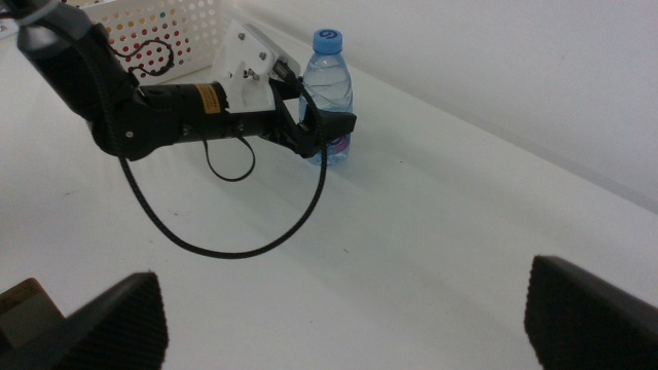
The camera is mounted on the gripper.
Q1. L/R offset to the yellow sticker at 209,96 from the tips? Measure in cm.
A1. Should be 11.6 cm left.

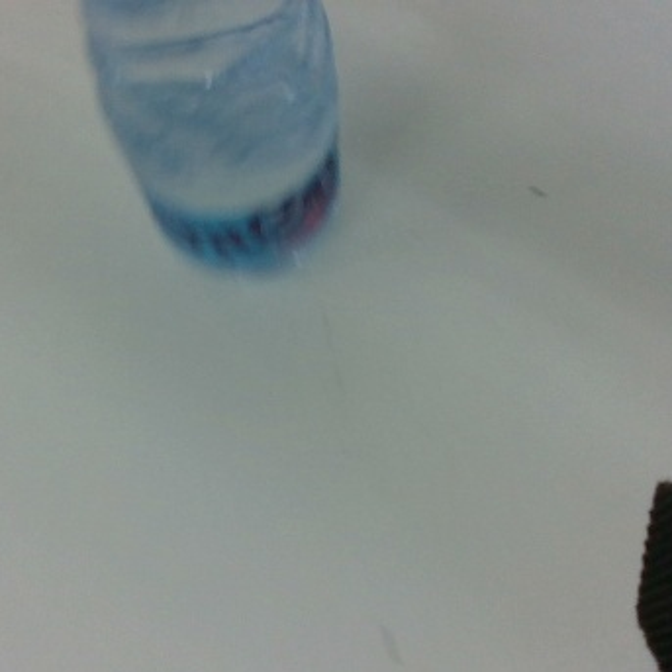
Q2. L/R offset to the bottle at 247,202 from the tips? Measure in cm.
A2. Should be 1.2 cm left.

